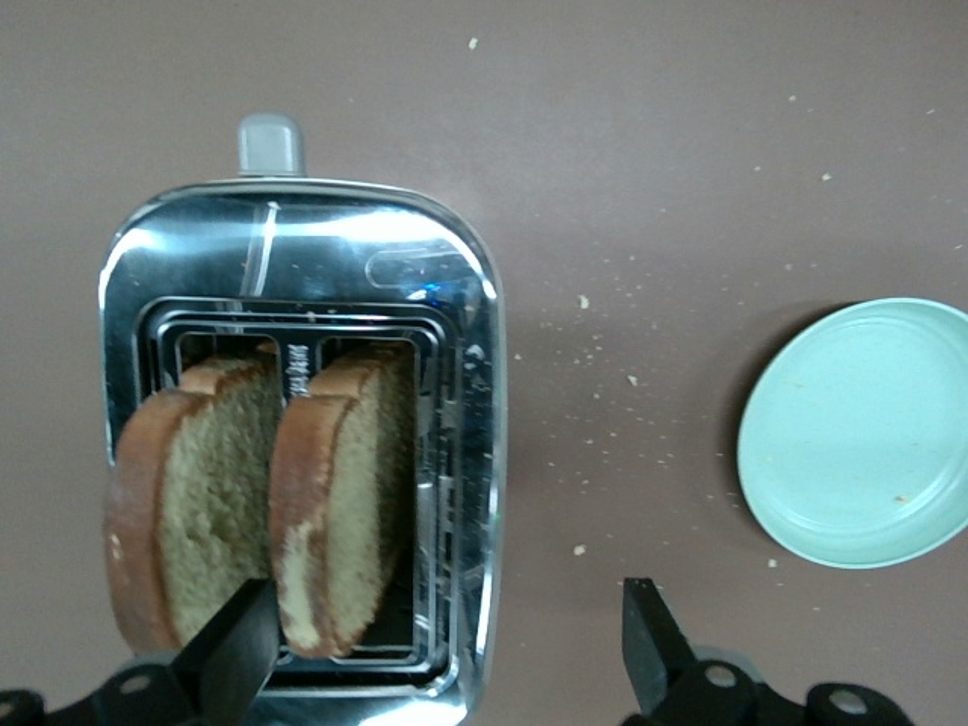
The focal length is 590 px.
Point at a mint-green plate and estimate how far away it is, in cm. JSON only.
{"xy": [855, 419], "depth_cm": 42.1}
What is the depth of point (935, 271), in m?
0.406
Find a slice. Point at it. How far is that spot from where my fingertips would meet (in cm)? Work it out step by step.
Where the fingertips would meet: at (451, 590), depth ≈ 16.4 cm
Slice: at (341, 490), depth ≈ 19.3 cm
Ahead = object depth - fingertip depth = 19.3 - 16.4 = 2.9 cm
Right of the fingertips ≈ -3.8 cm
Down from the fingertips ≈ -2.2 cm
Straight-line distance = sqrt(ahead^2 + right^2 + down^2) = sqrt(2.9^2 + (-3.8)^2 + (-2.2)^2) = 5.3 cm
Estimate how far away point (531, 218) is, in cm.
38.7
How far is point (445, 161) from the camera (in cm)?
37.7
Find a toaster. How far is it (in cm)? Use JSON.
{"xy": [310, 268], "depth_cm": 20.9}
